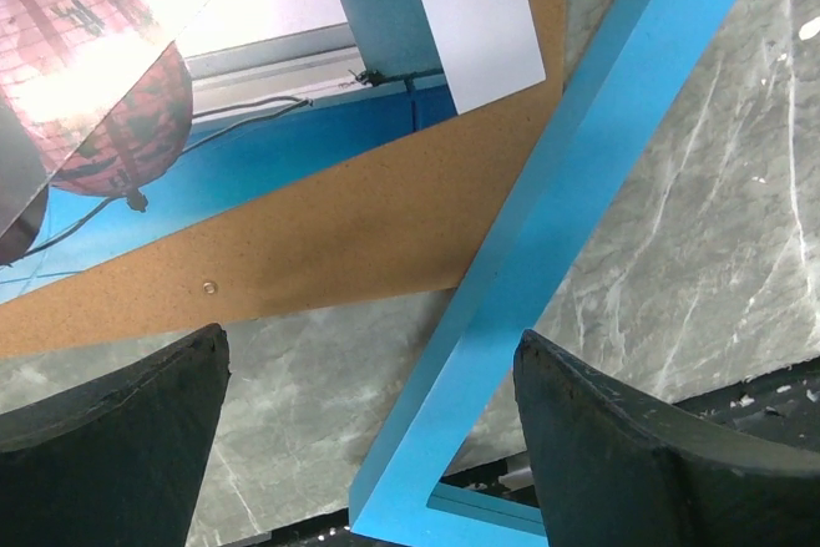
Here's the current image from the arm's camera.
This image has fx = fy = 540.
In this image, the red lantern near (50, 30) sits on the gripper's left.
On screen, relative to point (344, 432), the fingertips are higher.
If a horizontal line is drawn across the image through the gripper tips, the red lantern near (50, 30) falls above it.
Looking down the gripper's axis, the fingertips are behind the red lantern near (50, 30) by 4.7 centimetres.
